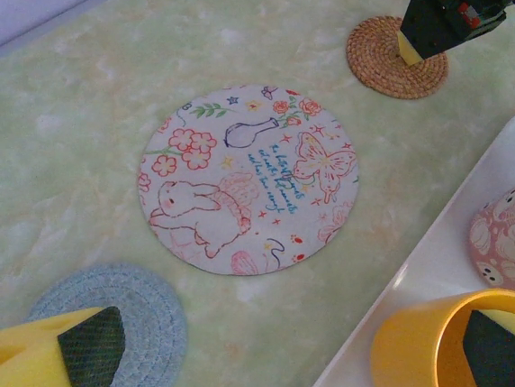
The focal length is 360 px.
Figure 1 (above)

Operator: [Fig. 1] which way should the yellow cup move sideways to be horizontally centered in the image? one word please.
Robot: Left.
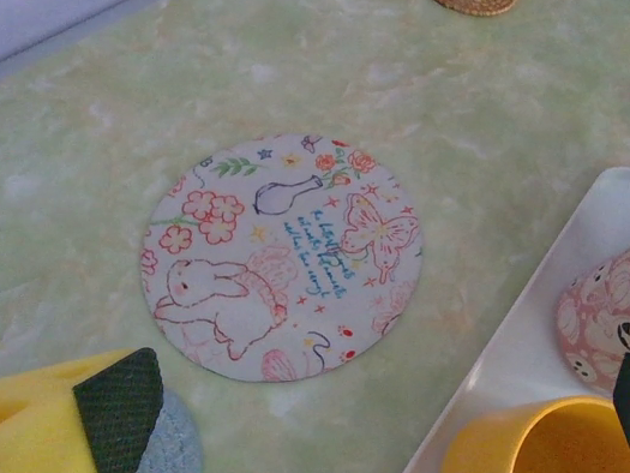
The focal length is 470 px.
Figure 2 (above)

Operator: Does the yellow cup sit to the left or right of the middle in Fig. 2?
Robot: Right.
